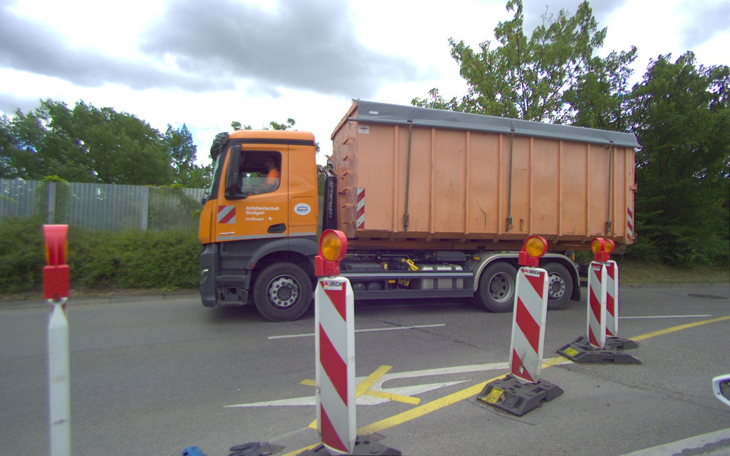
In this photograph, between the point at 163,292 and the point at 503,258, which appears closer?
the point at 503,258

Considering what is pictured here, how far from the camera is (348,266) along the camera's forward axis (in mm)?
6651

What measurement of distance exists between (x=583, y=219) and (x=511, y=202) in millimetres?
1883

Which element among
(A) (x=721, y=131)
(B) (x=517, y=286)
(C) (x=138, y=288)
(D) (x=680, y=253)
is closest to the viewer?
(B) (x=517, y=286)

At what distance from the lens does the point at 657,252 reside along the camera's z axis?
51.3 feet

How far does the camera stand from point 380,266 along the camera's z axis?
6815 mm

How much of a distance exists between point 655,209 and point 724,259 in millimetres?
4615

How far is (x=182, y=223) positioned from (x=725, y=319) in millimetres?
12014

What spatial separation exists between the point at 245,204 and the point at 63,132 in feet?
91.5

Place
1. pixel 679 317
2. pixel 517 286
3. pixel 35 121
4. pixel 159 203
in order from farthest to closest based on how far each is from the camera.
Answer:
pixel 35 121 → pixel 159 203 → pixel 679 317 → pixel 517 286

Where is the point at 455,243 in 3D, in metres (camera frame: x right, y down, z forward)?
(1.90, 0.26, 8.08)

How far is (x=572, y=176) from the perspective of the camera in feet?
26.5

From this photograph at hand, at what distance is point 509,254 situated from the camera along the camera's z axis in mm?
8489

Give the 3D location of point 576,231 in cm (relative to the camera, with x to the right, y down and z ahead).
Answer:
(456, 2, 817)

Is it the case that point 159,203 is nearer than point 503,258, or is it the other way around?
point 503,258

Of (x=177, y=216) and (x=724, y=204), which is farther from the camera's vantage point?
(x=724, y=204)

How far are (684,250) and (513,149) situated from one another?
12.2 m

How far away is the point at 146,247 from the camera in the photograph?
899 cm

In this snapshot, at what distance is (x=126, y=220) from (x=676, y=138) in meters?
18.8

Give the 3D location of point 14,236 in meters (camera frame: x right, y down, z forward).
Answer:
(-7.57, 0.11, 8.02)

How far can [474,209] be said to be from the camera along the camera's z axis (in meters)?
7.41

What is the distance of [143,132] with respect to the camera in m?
30.2

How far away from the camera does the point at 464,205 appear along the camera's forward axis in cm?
737
